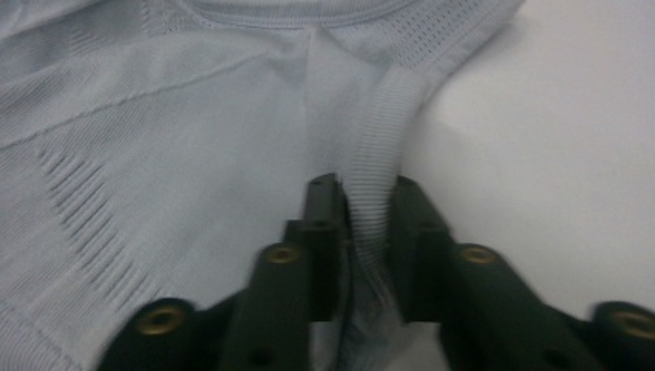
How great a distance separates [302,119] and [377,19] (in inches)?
2.60

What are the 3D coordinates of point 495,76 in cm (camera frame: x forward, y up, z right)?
(16.6, 5.4, 8.4)

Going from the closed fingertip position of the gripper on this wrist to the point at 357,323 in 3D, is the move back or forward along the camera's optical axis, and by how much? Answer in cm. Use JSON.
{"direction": "back", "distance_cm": 2.3}

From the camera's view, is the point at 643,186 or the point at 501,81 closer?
the point at 643,186

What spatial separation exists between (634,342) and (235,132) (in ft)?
0.48

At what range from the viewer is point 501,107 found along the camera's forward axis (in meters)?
0.16

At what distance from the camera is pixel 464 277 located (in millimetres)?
62

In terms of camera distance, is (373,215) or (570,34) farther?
(570,34)

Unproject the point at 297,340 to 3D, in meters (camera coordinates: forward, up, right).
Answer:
(0.048, -0.022, -0.004)

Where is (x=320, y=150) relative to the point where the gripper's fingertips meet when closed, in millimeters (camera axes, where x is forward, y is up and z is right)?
(9, 19, -11)

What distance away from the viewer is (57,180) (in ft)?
0.52

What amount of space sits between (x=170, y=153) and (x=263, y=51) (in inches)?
2.71

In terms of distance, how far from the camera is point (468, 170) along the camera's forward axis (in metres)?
0.14

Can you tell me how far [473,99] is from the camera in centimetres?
16.0

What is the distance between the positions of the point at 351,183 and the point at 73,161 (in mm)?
148

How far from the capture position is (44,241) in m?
0.14

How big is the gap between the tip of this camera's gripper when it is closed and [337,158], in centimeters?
1.7

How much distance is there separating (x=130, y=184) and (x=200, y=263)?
0.06 m

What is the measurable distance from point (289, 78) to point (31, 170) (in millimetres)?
135

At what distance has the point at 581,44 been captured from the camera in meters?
0.17

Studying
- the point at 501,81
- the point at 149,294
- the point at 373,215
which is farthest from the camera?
the point at 501,81

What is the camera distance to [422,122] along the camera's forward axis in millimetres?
156

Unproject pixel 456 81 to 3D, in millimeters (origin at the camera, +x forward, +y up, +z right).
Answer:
(166, 52, 64)

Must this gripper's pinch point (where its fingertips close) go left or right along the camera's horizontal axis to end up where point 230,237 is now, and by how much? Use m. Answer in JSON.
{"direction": "left", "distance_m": 0.043}

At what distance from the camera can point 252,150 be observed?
0.476 feet

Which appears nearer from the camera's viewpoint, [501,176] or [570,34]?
[501,176]

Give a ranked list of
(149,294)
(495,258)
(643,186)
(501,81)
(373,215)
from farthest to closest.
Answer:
1. (501,81)
2. (643,186)
3. (149,294)
4. (373,215)
5. (495,258)
